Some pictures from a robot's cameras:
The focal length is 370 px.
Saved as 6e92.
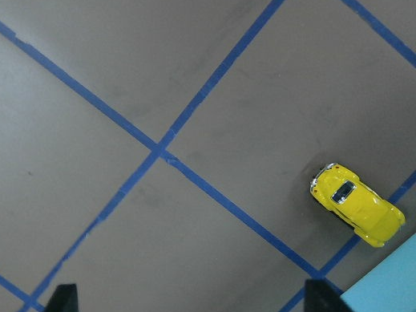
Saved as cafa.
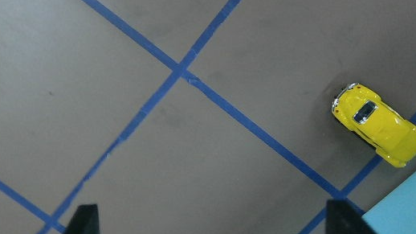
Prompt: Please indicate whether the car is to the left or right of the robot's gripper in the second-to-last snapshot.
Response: Right

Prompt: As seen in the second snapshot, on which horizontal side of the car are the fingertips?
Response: Left

